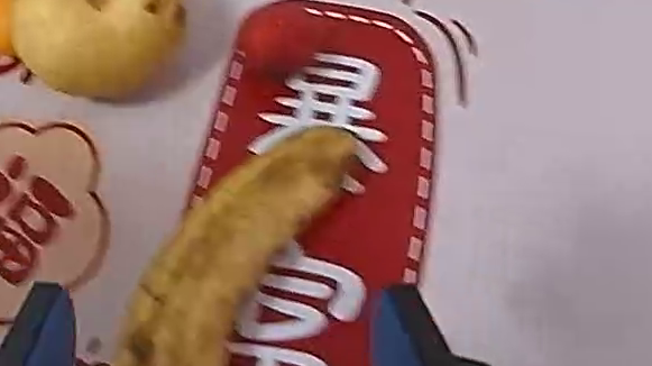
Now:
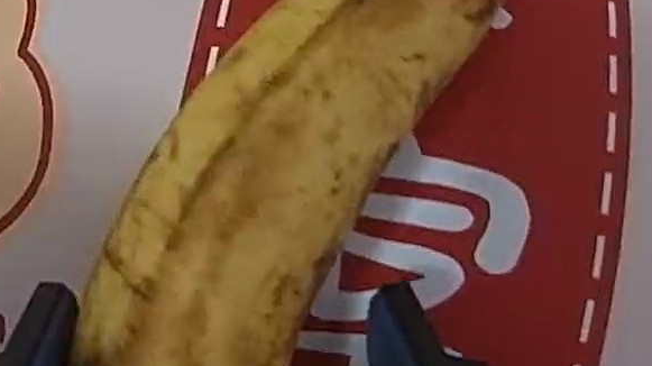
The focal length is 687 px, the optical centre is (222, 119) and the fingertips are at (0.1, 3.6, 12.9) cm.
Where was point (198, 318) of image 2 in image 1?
[183, 314]
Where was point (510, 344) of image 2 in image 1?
[353, 360]
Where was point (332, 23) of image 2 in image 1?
[253, 185]
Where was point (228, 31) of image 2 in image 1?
[204, 187]
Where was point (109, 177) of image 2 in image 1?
[137, 260]
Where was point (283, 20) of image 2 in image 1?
[233, 182]
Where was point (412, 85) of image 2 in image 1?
[292, 218]
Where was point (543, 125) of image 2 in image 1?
[374, 243]
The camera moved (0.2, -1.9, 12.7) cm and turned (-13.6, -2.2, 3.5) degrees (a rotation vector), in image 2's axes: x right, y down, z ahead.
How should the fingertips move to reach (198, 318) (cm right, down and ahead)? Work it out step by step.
Same point in image 1: (183, 314)
Lens distortion: small
With the camera's turn undone = (183, 314) rotated by (13.6, 2.2, -3.5) degrees = (217, 147)
Parallax in y = 147 - 318 = -171 px
Pixels from centre = 147 - 119 = 28 px
Depth = (focal length × move down - pixels from centre × move ahead) / parallax = (687 × (-1.9) - 28 × 12.7) / (-171) = (-1305.3 - 355.6) / (-171) = -1660.9 / (-171) = 9.7 cm
Right of the camera = (x - centre x) × depth / focal length = (198 - 222) × 9.7 / 687 = -0.3 cm
Down from the camera = (y - centre y) × depth / focal length = (318 - 119) × 9.7 / 687 = 2.8 cm
From the fingertips = (right, down, depth) - fingertips = (-0.3, 2.8, 9.7) - (0.1, 3.6, 12.9) = (-0.4, -0.8, -3.2) cm
Would closing now pinch that exact spot? maybe
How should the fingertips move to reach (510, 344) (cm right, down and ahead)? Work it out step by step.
Same point in image 1: (353, 360)
Lens distortion: noticeable, but triangulation still works here
With the camera's turn undone = (353, 360) rotated by (13.6, 2.2, -3.5) degrees = (382, 181)
Parallax in y = 181 - 344 = -163 px
Pixels from centre = 181 - 119 = 62 px
Depth = (focal length × move down - pixels from centre × move ahead) / parallax = (687 × (-1.9) - 62 × 12.7) / (-163) = (-1305.3 - 787.4) / (-163) = -2092.7 / (-163) = 12.8 cm
Right of the camera ≈ 6.0 cm
Down from the camera ≈ 4.7 cm
From the fingertips = (right, down, depth) - fingertips = (6.0, 4.7, 12.8) - (0.1, 3.6, 12.9) = (5.9, 1.1, -0.1) cm
Would closing now pinch that exact spot? no
